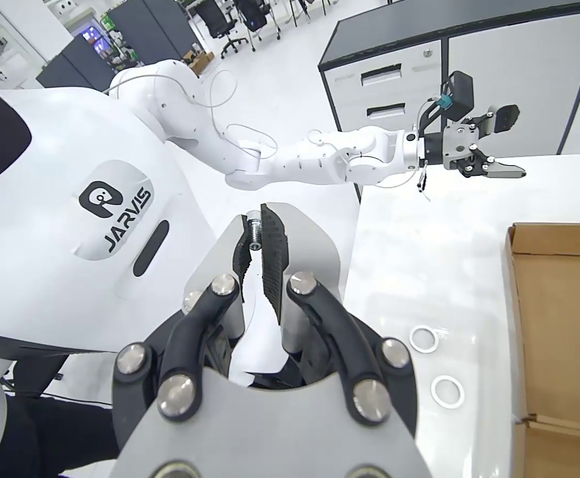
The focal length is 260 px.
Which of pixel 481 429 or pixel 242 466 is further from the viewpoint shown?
pixel 481 429

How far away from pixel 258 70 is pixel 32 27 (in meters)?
3.397

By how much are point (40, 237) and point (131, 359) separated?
0.214m

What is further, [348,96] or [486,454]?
[348,96]

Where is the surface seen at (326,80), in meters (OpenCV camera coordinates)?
(0.112, -0.503, 0.791)

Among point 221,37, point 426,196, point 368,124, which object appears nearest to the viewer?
point 426,196

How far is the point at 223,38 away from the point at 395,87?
4.023 m

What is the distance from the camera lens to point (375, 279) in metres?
0.594

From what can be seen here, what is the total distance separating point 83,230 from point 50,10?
6.071 metres

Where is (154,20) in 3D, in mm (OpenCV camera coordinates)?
(-1751, -2791, 2955)

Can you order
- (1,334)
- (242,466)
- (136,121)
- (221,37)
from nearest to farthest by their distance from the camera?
(242,466)
(1,334)
(136,121)
(221,37)

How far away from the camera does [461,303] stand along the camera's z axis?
49.9 centimetres

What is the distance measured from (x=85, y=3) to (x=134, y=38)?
2.401m

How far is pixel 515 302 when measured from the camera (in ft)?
1.449

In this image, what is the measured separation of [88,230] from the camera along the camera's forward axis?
0.219 m

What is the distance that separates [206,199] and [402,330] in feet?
7.188

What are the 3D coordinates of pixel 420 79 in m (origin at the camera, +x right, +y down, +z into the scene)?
(0.376, -0.461, 0.717)

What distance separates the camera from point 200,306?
0.261 feet

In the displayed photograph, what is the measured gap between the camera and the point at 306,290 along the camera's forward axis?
85 millimetres

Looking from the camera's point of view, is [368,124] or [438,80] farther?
[368,124]

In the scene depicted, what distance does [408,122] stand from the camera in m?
0.859

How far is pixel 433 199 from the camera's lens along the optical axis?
0.640 m

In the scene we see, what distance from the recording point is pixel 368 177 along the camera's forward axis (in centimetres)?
48.5
